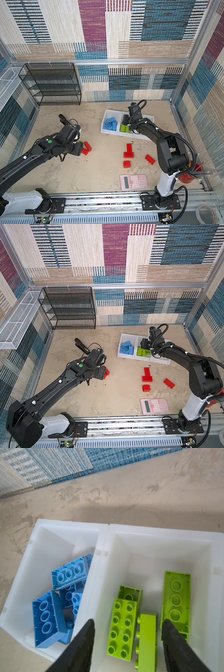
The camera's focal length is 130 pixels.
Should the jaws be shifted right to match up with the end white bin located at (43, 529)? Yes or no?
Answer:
no
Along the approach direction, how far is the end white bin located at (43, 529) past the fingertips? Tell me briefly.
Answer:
It's 5.0 in.
